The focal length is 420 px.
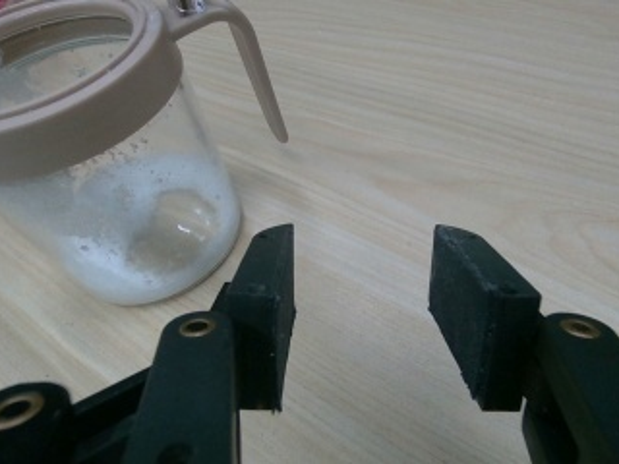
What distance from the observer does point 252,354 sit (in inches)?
2.91

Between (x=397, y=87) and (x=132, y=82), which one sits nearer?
(x=132, y=82)

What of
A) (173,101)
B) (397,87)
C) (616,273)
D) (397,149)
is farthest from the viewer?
(397,87)

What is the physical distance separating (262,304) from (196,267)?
0.349 feet

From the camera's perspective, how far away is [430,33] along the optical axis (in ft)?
0.90

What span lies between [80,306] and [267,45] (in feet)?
0.68

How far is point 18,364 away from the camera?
0.17 m

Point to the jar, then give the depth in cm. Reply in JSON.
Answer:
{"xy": [84, 163], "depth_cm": 11.8}

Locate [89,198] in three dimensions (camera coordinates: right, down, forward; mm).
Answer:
(-65, -10, 128)

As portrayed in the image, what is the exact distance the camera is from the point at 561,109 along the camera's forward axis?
0.699ft

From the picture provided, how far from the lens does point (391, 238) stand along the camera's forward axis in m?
0.18

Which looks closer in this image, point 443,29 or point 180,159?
point 180,159

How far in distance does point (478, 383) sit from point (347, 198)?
131 mm

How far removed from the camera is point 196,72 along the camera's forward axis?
28.5cm

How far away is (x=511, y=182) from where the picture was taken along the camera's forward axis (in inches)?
7.43

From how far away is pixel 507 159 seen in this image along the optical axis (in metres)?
0.20

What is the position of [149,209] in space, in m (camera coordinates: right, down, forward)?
(-0.053, -0.007, 0.142)
